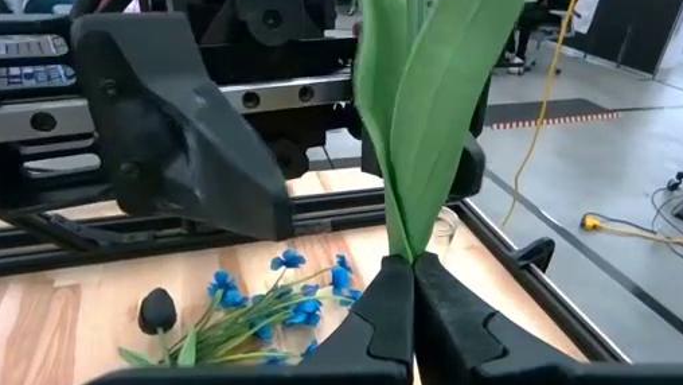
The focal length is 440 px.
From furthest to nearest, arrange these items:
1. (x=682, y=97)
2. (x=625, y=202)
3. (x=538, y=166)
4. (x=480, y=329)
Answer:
(x=682, y=97) > (x=538, y=166) > (x=625, y=202) > (x=480, y=329)

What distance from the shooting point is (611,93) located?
4.551m

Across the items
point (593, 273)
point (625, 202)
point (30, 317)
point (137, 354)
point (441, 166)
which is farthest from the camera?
point (625, 202)

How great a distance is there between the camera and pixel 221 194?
11.5 cm

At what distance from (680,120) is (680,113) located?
22.4cm

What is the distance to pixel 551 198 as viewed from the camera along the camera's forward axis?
2562 mm

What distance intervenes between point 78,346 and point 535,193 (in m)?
2.629

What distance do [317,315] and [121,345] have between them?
197mm

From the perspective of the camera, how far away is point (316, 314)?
45.6 centimetres

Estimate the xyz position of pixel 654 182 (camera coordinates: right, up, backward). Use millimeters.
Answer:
(2136, 70, -2822)

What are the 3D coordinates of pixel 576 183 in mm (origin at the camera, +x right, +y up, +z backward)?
(1538, 58, -2749)

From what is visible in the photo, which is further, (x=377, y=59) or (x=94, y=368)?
(x=94, y=368)

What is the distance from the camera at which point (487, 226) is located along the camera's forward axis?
62.8 centimetres

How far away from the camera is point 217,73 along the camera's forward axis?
160 millimetres

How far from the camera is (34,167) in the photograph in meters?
0.155

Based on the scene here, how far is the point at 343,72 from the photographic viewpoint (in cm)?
17.6

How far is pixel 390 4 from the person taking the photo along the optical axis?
0.349 ft

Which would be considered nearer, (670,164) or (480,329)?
(480,329)

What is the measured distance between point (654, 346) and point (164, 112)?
2036 millimetres

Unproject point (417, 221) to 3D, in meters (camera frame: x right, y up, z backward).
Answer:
(0.020, -0.007, -0.110)

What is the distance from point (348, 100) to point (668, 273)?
2.451 meters

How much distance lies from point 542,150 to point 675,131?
5.101ft
